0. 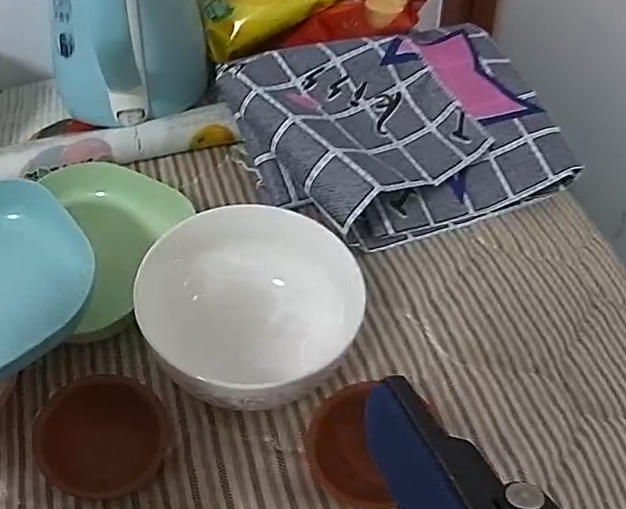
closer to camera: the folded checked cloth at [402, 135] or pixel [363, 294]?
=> pixel [363, 294]
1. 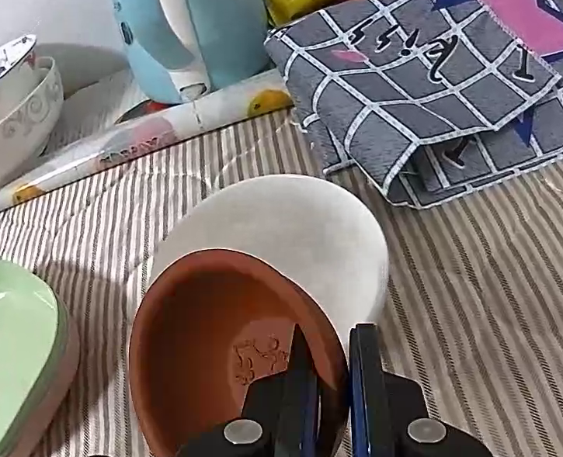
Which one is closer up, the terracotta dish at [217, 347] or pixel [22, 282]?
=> terracotta dish at [217, 347]
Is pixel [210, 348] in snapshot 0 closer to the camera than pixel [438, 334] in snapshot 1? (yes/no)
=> No.
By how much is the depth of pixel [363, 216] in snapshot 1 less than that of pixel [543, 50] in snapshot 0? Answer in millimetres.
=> 343
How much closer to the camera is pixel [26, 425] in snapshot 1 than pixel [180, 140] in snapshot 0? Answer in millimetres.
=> 194
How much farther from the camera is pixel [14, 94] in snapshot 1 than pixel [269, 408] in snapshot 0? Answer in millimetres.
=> 128
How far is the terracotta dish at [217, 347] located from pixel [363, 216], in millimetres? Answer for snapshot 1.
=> 124
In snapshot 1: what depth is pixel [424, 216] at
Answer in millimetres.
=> 296
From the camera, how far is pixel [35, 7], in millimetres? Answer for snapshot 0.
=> 481
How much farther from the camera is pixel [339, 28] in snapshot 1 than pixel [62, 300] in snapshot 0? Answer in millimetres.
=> 68
